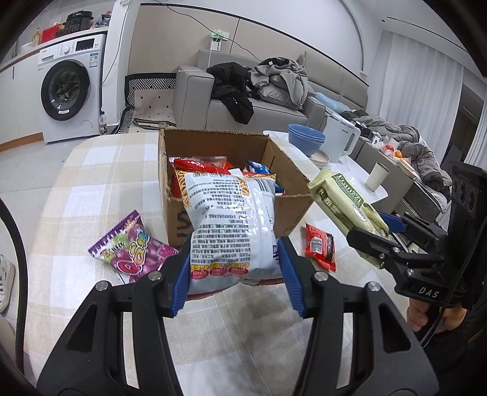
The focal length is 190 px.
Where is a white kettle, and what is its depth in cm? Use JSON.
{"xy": [342, 135], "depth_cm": 102.1}
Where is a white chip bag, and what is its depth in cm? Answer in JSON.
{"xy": [230, 209], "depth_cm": 11.4}
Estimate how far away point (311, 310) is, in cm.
6.1
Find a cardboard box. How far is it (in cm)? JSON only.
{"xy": [240, 147], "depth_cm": 43.9}
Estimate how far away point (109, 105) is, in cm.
138.2
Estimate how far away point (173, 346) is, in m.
0.157
